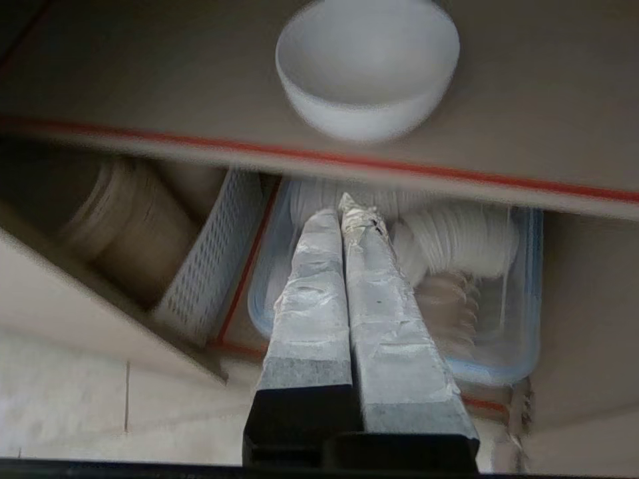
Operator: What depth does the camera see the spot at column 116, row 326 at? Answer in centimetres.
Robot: around 43.3 centimetres
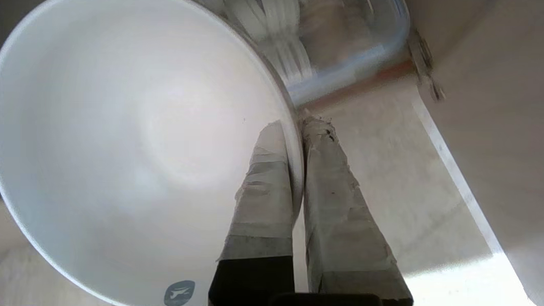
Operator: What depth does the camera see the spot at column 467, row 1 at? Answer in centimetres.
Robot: around 29.0 centimetres
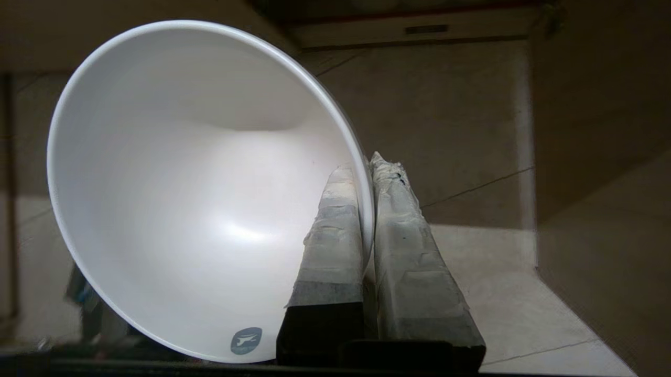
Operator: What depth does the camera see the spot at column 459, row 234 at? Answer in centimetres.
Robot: around 66.4 centimetres
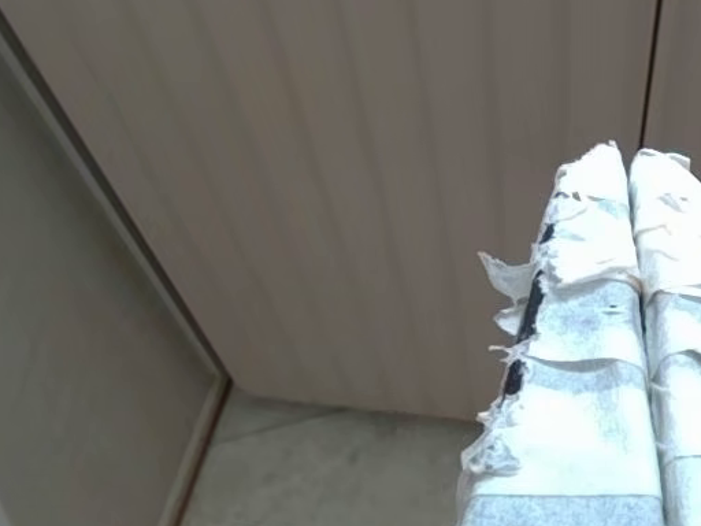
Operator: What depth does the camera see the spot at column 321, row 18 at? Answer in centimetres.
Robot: around 55.3 centimetres
